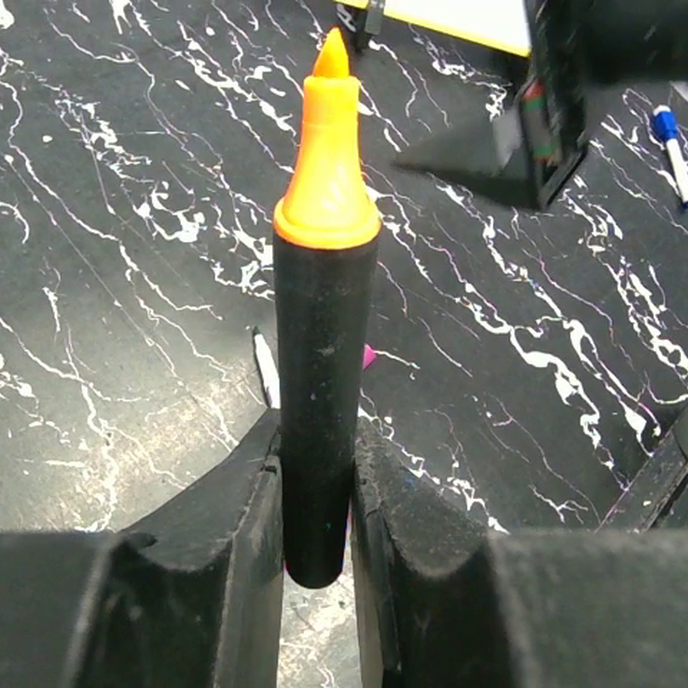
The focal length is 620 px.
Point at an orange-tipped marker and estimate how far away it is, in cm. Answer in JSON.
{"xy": [327, 218], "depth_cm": 8.5}
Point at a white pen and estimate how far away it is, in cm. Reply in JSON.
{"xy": [665, 121], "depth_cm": 58.0}
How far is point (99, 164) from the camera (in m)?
0.39
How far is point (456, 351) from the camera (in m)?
0.42
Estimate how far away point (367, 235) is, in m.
0.09
